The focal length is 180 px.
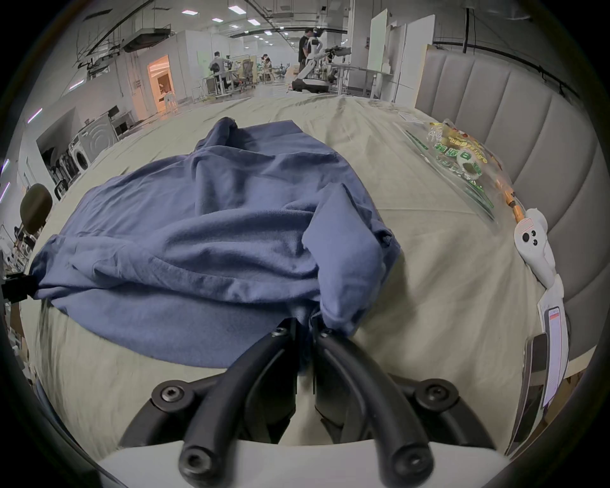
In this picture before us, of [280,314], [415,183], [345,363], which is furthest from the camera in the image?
[415,183]

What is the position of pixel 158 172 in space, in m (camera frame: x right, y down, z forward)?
(-0.240, -0.116, 0.214)

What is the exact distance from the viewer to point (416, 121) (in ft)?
1.299

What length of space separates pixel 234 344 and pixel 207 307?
0.034 metres

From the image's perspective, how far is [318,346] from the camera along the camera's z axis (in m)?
0.079

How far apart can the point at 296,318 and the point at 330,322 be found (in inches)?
1.19

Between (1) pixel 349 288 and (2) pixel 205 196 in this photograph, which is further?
(2) pixel 205 196

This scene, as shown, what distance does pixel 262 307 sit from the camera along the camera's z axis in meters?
0.117

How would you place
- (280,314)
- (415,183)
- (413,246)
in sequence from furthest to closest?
(415,183)
(413,246)
(280,314)

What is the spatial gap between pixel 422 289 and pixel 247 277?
0.137 meters

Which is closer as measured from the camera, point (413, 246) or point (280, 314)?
point (280, 314)

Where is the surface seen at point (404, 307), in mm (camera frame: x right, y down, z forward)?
(75, 48, 117)

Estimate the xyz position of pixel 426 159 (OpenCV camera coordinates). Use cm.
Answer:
(21.6, -15.2, 25.1)

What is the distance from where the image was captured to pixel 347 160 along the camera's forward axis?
229 millimetres

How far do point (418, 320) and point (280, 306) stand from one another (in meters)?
0.103

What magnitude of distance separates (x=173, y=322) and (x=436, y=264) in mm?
227

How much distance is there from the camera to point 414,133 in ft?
1.085

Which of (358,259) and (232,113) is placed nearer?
(358,259)

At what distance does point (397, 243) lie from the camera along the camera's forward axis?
0.450ft

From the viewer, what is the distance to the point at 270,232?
0.132 metres

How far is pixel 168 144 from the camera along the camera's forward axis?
0.308 m

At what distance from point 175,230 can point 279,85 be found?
5.776m

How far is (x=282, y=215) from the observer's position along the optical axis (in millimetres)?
130
